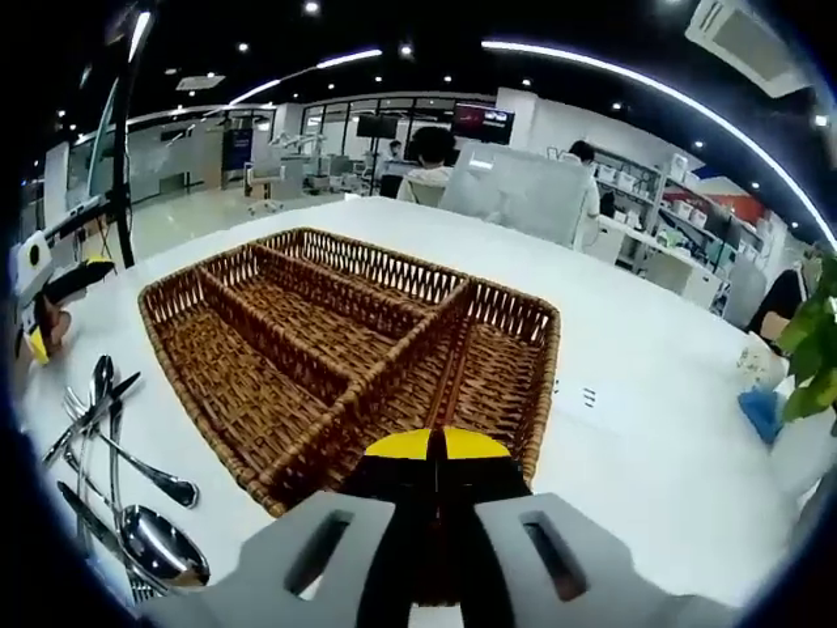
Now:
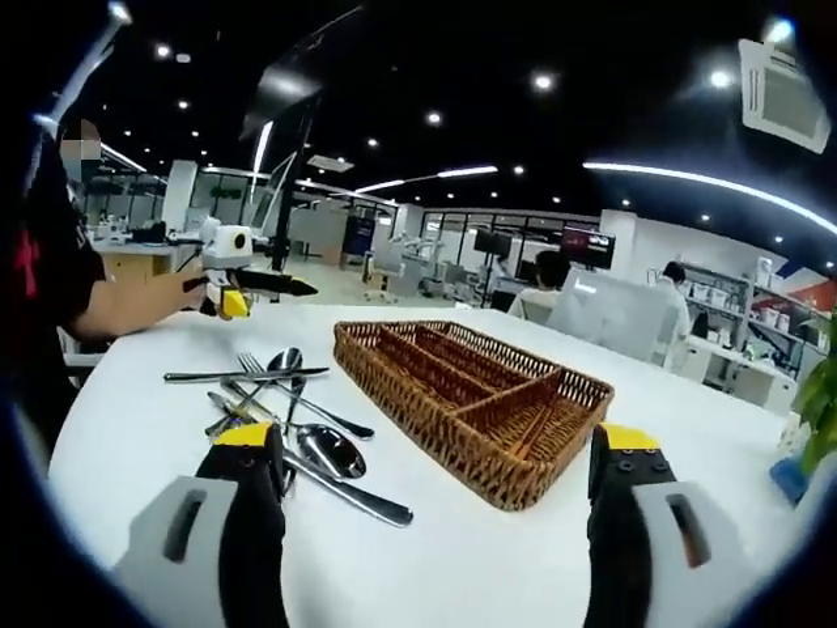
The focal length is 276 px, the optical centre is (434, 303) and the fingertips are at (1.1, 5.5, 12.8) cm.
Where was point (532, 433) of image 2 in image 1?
[441, 422]
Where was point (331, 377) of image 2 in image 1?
[147, 383]
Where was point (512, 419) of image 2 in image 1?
[400, 397]
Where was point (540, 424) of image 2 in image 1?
[451, 395]
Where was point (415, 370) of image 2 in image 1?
[244, 334]
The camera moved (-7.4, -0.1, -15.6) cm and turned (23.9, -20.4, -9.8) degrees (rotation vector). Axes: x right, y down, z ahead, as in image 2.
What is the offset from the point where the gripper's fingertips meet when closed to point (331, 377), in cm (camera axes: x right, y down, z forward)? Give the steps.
Match in image 1: (147, 383)
Lens distortion: too large to triangulate
Estimated depth ≈ 34.2 cm
Right of the camera ≈ -13.8 cm
Down from the camera ≈ 9.9 cm
From the fingertips = (right, down, depth) - fingertips = (-13.8, 9.9, 34.2) - (1.1, 5.5, 12.8) = (-14.9, 4.4, 21.4) cm
Between the fingers? no
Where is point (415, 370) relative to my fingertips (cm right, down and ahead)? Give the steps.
Match in image 1: (244, 334)
Lens distortion: too large to triangulate
Estimated depth ≈ 37.9 cm
Right of the camera ≈ -2.7 cm
Down from the camera ≈ 9.4 cm
From the fingertips = (right, down, depth) - fingertips = (-2.7, 9.4, 37.9) - (1.1, 5.5, 12.8) = (-3.8, 3.9, 25.1) cm
Between the fingers? no
